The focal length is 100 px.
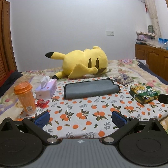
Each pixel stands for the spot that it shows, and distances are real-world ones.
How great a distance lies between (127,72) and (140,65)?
33.0 cm

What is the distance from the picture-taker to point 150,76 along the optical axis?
728 millimetres

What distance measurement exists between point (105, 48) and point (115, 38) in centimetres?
31.0

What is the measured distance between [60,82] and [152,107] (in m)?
0.602

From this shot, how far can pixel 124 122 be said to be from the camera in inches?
3.84

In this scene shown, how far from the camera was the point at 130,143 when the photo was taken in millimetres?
50

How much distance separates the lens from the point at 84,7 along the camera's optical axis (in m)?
1.383

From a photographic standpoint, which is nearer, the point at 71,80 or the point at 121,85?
the point at 121,85

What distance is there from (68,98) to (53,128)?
7.35 inches

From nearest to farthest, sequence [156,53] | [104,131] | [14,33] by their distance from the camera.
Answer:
[104,131] → [156,53] → [14,33]

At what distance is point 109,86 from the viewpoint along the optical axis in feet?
1.714

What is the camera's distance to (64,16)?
4.645 ft

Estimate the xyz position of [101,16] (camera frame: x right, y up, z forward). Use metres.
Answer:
(0.346, 1.299, 1.482)

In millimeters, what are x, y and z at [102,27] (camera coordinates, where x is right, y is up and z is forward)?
(357, 1084, 1581)

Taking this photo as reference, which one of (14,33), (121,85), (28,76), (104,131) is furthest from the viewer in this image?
(14,33)

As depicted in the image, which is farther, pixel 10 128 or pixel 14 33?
pixel 14 33

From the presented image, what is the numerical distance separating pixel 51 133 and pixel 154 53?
68.75 inches

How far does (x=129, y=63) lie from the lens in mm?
1047

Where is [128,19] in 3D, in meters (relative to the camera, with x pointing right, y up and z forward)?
(0.942, 1.361, 1.523)

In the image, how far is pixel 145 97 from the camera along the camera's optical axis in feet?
1.232

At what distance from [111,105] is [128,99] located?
102 millimetres

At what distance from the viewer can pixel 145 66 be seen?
96.4 cm
